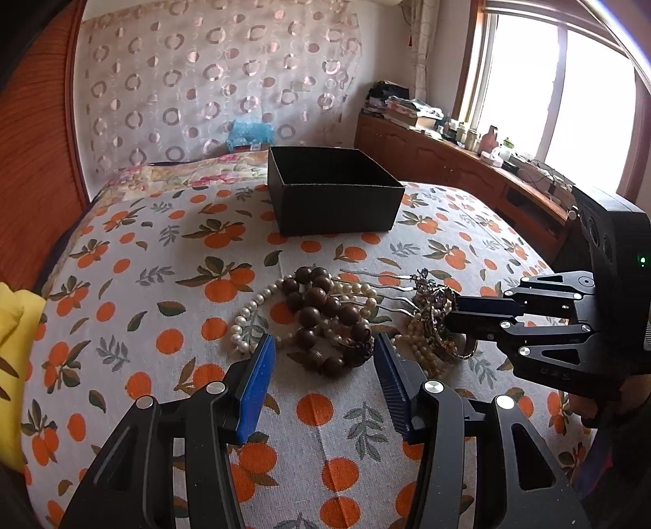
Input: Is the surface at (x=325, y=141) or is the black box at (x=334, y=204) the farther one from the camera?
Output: The surface at (x=325, y=141).
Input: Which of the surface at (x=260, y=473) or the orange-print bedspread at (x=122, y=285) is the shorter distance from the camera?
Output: The surface at (x=260, y=473).
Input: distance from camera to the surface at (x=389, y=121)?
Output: 66.7 inches.
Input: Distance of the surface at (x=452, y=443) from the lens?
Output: 1.9 inches.
